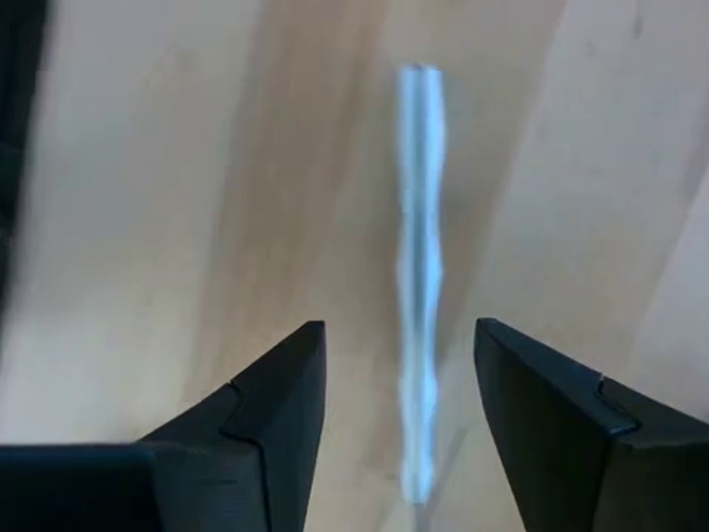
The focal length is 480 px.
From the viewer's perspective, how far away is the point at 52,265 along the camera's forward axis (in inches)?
6.07

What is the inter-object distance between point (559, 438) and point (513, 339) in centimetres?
2.5

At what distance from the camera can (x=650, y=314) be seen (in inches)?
4.94

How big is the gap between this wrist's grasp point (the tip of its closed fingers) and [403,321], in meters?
0.028

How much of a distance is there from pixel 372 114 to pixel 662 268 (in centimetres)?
8.6

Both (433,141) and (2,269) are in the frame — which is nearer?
(433,141)

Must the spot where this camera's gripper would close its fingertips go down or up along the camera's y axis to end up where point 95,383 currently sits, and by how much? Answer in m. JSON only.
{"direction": "down", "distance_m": 0.020}

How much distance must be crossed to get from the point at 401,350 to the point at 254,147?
2.81 inches

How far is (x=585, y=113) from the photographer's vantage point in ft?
0.398

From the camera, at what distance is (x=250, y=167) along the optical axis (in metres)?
0.138

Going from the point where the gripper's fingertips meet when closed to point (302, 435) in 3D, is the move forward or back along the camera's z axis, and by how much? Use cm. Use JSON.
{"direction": "back", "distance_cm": 2.9}

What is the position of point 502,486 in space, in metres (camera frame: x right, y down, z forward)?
(0.043, 0.064, 0.140)

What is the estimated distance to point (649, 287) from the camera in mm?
125

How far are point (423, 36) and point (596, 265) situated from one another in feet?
0.248

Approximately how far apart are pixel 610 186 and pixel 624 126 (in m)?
0.015

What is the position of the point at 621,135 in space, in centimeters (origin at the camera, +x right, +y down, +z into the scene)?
(6.8, -3.3, 12.0)

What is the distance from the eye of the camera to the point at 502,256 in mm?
130

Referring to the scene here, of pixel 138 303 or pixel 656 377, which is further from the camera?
pixel 138 303

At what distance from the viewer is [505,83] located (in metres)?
0.123

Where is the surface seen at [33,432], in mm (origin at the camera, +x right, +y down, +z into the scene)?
(-109, 56, 165)

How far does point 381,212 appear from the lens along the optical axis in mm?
134

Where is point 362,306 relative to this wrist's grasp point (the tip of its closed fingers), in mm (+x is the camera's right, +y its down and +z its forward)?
(-10, -6, 30)

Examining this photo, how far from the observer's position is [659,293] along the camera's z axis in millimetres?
124

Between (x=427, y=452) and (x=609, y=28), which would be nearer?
(x=609, y=28)
